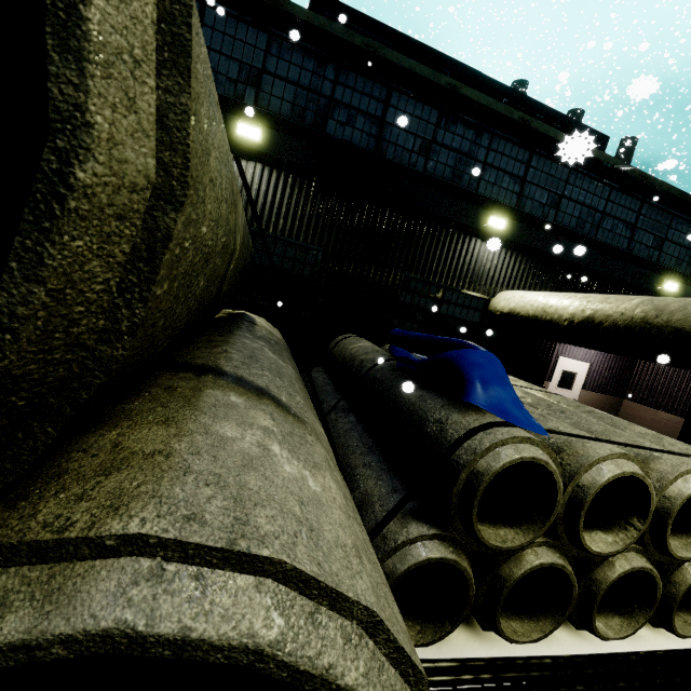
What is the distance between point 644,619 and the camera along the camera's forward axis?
3.44 m

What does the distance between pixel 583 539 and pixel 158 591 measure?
3555mm

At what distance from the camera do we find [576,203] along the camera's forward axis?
9164 millimetres

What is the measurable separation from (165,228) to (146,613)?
30.2 inches

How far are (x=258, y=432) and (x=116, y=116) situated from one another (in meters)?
1.20

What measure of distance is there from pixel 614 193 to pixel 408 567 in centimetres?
1124

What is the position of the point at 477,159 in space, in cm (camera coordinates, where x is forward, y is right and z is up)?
(830, 318, 448)

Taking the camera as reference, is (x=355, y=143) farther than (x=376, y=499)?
Yes

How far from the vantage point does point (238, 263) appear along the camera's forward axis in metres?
2.46

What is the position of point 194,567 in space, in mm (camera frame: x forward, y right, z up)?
(795, -347, -510)

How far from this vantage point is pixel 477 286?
8766 mm

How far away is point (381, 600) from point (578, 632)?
3724mm

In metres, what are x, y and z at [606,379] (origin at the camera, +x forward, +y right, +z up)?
(12.97, 9.79, -1.28)

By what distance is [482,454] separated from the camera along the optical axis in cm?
272

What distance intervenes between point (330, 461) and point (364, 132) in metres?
7.77

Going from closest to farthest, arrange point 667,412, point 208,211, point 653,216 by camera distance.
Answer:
point 208,211 → point 653,216 → point 667,412

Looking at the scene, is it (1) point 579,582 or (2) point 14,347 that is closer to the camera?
(2) point 14,347

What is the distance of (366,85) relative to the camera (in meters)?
7.43

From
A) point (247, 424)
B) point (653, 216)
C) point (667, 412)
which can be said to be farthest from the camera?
point (667, 412)

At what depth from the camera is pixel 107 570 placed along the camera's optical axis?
0.73 m

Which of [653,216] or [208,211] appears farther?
[653,216]

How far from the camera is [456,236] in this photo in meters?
8.38

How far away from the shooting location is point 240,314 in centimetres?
535
